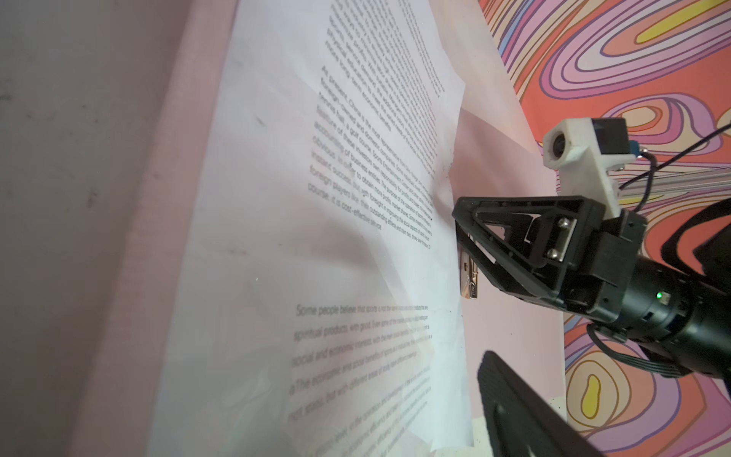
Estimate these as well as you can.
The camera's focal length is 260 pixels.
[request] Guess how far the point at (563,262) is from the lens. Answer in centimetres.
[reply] Estimated at 17.2 centimetres.
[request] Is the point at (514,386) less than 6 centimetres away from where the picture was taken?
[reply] no
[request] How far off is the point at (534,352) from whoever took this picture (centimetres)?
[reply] The point at (534,352) sits about 44.5 centimetres away.
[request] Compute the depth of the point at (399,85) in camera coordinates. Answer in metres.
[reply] I'd estimate 0.187 metres.
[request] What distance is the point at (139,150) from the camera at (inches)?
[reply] 3.7 inches.
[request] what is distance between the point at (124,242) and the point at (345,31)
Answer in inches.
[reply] Around 5.5 inches, point to point.
